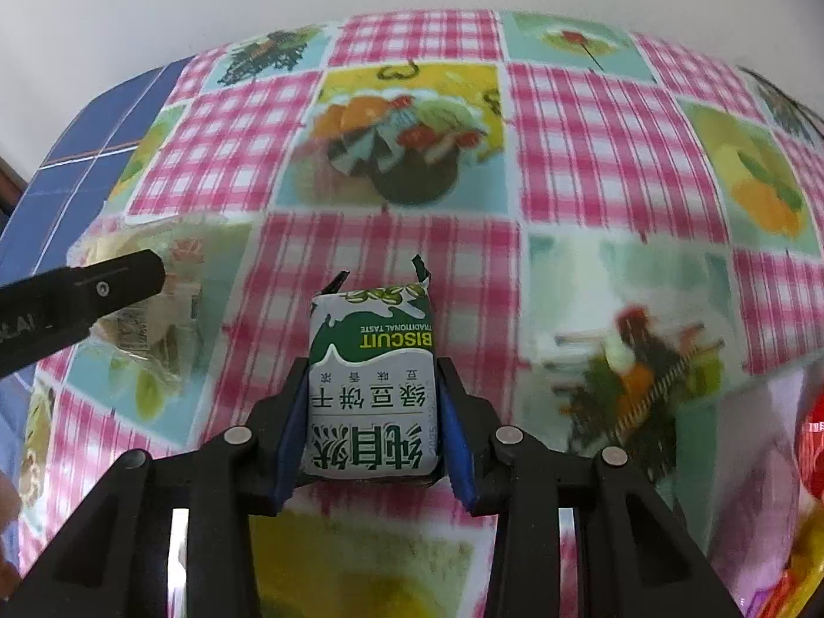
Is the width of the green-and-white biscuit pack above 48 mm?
Nope.
